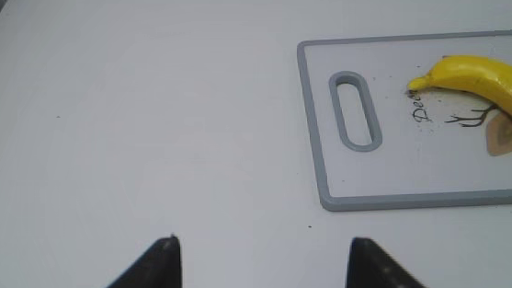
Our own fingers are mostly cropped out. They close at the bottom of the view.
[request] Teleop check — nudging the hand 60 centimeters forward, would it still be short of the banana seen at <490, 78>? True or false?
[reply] false
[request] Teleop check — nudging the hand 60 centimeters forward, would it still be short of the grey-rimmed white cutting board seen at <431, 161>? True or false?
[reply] false
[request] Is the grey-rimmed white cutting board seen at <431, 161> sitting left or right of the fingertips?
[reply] right
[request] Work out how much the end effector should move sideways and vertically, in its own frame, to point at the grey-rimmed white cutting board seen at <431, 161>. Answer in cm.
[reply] right 15.6 centimeters / down 8.0 centimeters
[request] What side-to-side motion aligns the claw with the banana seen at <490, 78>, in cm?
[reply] right 22.1 centimeters
